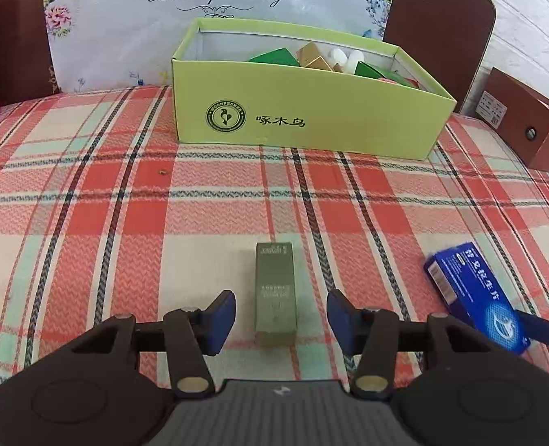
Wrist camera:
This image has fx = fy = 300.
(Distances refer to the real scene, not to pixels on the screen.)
line length pixel (91, 177) to pixel (223, 2): 26.6 centimetres.
the open light-green box at (306, 110) ↔ the small olive-green box at (276, 293) distance: 17.5 centimetres.
range to the small olive-green box at (276, 293): 15.4 centimetres.
